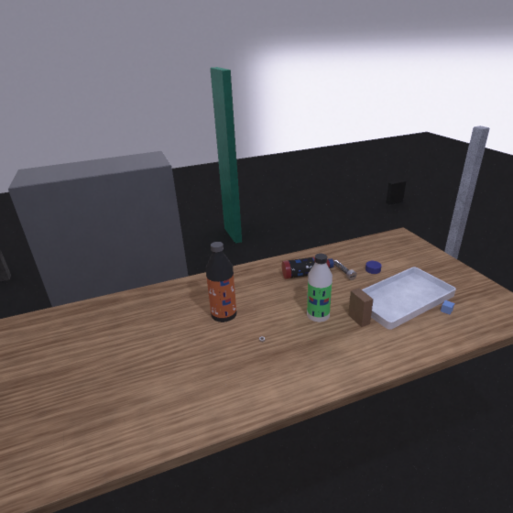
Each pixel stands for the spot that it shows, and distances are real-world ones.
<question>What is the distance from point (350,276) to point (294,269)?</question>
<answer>7in</answer>
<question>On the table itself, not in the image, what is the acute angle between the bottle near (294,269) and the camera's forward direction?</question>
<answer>80°</answer>
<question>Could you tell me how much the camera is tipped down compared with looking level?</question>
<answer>30°</answer>
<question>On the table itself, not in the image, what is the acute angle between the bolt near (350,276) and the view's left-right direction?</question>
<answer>66°</answer>
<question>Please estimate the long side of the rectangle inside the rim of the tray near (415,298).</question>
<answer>10in</answer>
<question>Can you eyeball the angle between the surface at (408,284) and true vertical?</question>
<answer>90°</answer>
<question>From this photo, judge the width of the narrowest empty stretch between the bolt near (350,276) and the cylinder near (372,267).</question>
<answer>2in</answer>
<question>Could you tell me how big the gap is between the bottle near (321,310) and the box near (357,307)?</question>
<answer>2in</answer>
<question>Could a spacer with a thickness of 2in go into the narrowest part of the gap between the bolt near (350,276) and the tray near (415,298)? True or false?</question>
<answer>True</answer>
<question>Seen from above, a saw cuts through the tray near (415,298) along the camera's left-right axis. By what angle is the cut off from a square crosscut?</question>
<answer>60°</answer>
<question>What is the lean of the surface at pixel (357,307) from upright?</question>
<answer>0°</answer>
